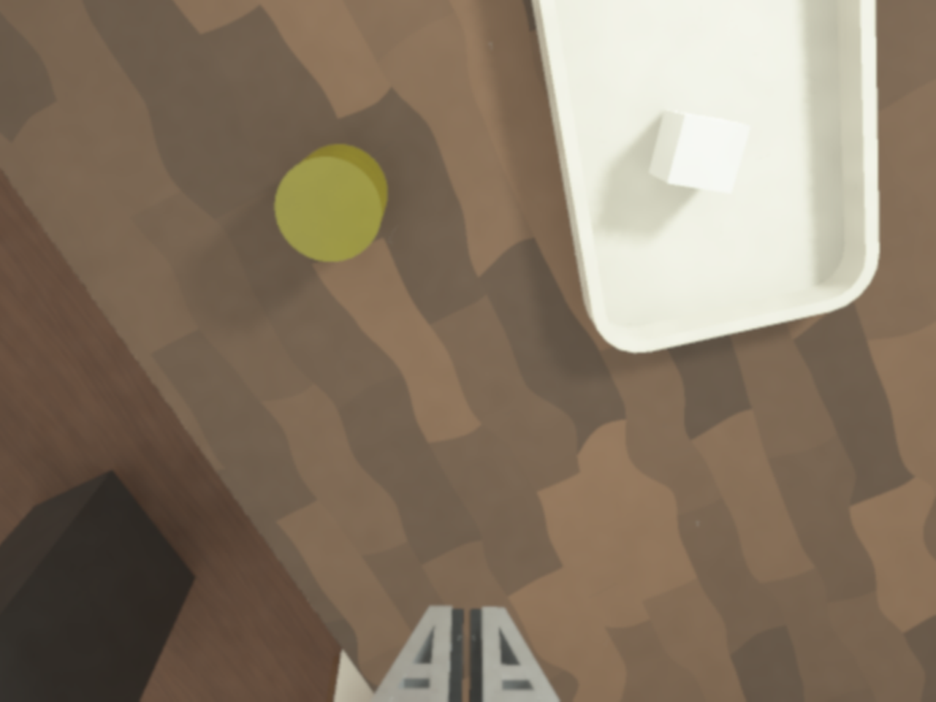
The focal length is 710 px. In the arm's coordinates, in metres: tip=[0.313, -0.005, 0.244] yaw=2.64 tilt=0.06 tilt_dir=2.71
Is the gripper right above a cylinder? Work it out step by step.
Cylinder: at (331, 203)
Where the gripper would land: (442, 230)
Offset right in the picture ≈ -0.049 m
Offset up in the picture ≈ 0.022 m
Picture right, in the arm's axes = (cos(yaw), sin(yaw)) = (cos(2.64), sin(2.64)) = (-0.877, 0.481)
Picture up, in the arm's axes = (-sin(yaw), cos(yaw)) = (-0.481, -0.877)
Move = offset right · picture right + offset up · picture up = -0.049 · (-0.877, 0.481) + 0.022 · (-0.481, -0.877) = (0.032, -0.043) m
Goal = tip + move = (0.313, -0.005) + (0.032, -0.043) = (0.345, -0.048) m
Length of the move = √(0.032² + (-0.043)²) = 0.054 m
Lined up (within 0.02 m)? 0.054 ≥ 0.02, so no
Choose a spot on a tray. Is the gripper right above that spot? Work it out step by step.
Tray: at (721, 61)
Where the gripper would land: (442, 230)
Offset right in the picture ≈ 0.132 m
Offset up in the picture ≈ 0.083 m
Picture right, in the arm's axes = (cos(yaw), sin(yaw)) = (cos(2.64), sin(2.64)) = (-0.877, 0.481)
Picture up, in the arm's axes = (-sin(yaw), cos(yaw)) = (-0.481, -0.877)
Move = offset right · picture right + offset up · picture up = 0.132 · (-0.877, 0.481) + 0.083 · (-0.481, -0.877) = (-0.156, -0.009) m
Goal = tip + move = (0.313, -0.005) + (-0.156, -0.009) = (0.157, -0.014) m
Length of the move = √((-0.156)² + (-0.009)²) = 0.156 m
Lined up (within 0.02 m)? 0.156 ≥ 0.02, so no
